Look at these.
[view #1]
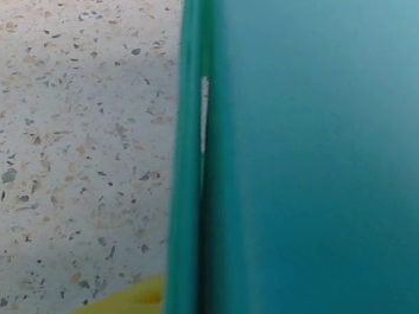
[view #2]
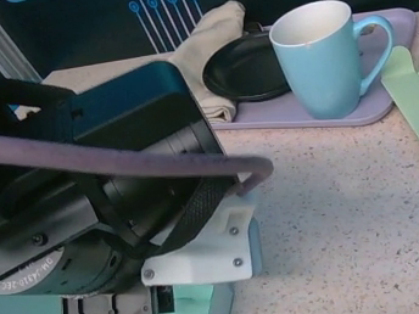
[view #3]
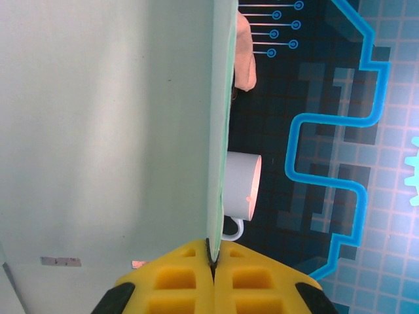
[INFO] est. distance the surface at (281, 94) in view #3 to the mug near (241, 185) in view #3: 28 centimeters.
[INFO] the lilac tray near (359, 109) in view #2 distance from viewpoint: 50 centimeters.
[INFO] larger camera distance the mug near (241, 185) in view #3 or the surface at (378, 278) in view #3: The surface at (378, 278) in view #3.
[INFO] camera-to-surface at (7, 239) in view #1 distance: 13 centimeters.
